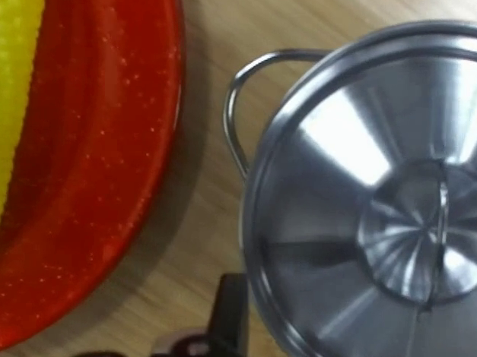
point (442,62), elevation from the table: 4cm
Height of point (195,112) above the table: 0cm
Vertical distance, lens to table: 23cm
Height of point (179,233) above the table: 0cm
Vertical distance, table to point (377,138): 4cm
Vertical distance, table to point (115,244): 2cm
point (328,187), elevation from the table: 4cm
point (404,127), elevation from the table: 4cm
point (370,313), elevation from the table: 4cm
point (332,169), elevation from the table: 4cm
